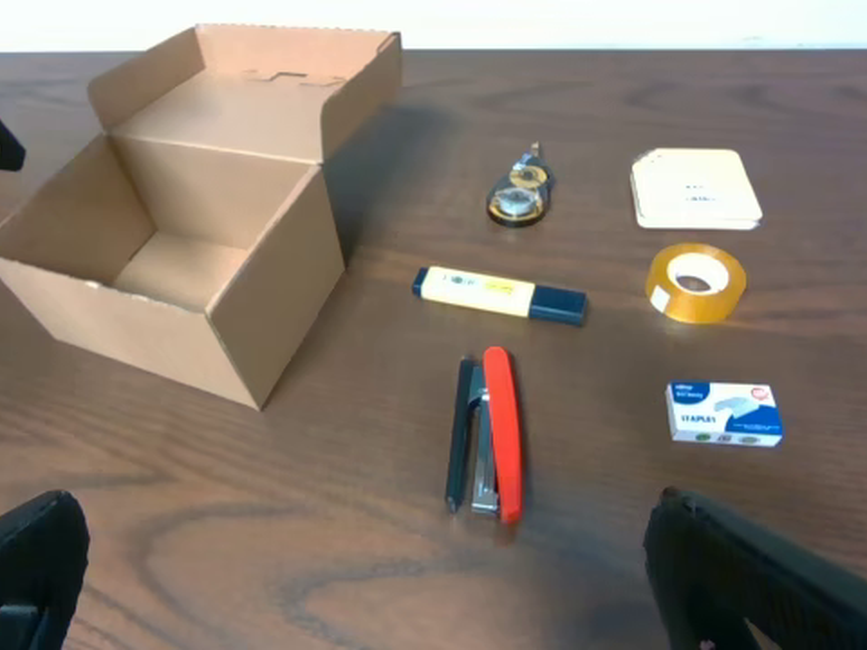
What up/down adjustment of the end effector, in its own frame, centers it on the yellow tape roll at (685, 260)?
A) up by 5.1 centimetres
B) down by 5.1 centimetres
B
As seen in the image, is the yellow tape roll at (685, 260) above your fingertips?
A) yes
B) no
A
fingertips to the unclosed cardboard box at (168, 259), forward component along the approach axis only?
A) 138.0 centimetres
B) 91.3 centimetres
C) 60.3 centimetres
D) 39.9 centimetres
D
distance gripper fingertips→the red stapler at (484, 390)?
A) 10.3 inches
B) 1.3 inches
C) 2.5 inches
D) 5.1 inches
A
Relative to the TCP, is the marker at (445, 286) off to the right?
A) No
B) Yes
B
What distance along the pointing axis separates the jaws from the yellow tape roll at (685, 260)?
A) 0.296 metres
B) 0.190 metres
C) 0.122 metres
A
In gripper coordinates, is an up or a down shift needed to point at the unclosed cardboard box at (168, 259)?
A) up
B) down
B
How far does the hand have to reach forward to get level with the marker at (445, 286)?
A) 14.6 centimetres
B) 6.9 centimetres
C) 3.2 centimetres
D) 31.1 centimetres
D
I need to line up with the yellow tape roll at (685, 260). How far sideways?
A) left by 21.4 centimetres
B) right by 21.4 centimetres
B
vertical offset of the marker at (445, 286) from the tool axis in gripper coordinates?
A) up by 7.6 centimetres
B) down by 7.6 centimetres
B
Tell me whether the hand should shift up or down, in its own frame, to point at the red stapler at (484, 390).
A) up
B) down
B
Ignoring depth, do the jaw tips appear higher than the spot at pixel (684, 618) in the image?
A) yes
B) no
A
